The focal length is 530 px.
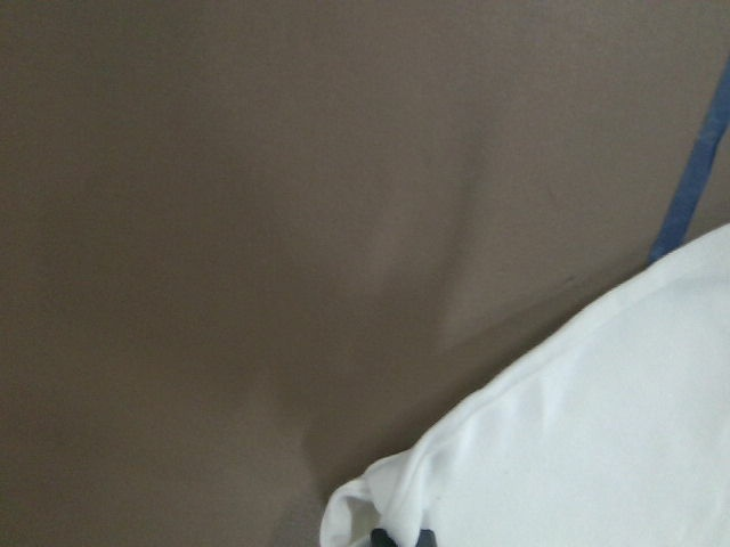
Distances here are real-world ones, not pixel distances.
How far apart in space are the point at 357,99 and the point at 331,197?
30 millimetres

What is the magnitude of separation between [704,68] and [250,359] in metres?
0.17

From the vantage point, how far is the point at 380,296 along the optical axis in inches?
6.43

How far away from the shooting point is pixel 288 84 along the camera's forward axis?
0.15 meters

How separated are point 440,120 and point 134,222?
0.310 ft

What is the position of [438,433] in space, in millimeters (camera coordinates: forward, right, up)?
(159, 22, -47)

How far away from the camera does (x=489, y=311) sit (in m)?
0.17

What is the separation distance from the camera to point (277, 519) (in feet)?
0.54

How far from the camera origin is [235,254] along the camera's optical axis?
0.511 ft

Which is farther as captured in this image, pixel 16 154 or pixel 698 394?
pixel 698 394

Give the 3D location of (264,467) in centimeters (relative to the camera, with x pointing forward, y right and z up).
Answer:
(16.3, -3.1, -5.9)

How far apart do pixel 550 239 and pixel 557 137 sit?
32 mm

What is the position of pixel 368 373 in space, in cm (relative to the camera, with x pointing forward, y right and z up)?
(16.5, 0.1, -3.0)

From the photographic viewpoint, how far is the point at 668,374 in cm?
18.0

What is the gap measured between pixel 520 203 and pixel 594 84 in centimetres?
4.4

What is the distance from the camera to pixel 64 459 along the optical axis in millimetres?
154

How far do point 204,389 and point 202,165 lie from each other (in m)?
0.07

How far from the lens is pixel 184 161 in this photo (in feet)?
0.50

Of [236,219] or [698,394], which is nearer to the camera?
[236,219]

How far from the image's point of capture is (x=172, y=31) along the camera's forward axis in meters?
0.15

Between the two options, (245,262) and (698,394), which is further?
(698,394)
